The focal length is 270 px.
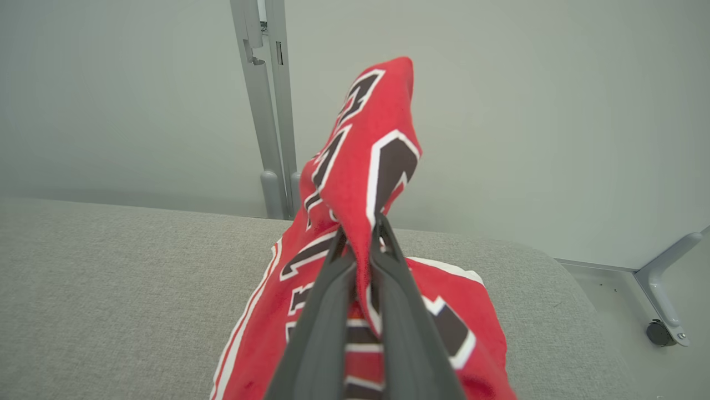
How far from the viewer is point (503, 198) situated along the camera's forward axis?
0.624 m

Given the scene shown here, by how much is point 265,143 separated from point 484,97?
0.419 meters

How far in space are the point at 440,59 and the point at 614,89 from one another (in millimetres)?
304

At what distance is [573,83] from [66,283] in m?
0.727

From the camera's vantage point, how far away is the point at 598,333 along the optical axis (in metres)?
0.289

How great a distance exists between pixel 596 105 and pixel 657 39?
0.118 m

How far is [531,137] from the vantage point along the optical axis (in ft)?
1.700

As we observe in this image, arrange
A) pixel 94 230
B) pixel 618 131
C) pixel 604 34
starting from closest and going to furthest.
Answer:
pixel 94 230
pixel 604 34
pixel 618 131

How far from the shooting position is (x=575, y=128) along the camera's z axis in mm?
499

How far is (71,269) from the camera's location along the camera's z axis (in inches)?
10.39

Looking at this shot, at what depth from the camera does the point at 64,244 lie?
286 mm

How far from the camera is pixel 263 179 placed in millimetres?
618

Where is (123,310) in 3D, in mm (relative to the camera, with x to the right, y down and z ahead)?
(-212, 102, 240)

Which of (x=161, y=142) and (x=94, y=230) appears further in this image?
(x=161, y=142)

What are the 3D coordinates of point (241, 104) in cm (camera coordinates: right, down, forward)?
(-21.2, -17.3, 50.3)

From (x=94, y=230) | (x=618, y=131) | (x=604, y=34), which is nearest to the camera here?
(x=94, y=230)

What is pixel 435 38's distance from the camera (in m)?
0.416

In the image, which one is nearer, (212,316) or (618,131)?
(212,316)

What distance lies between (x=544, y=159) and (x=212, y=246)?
0.607 meters

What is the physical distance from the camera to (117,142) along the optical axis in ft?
1.819

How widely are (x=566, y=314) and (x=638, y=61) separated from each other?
16.70 inches

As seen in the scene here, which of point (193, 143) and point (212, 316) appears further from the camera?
point (193, 143)

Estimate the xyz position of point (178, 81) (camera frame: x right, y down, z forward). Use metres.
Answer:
(-0.313, -0.205, 0.471)
